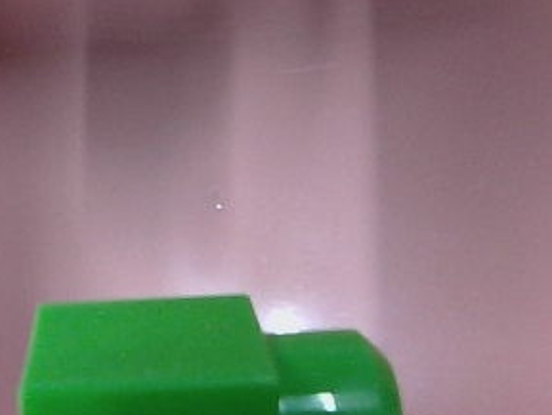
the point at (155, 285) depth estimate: 36.0 centimeters
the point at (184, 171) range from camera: 35.0 centimeters
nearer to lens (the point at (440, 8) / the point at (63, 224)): the point at (440, 8)
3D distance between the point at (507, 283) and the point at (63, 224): 18.2 centimeters
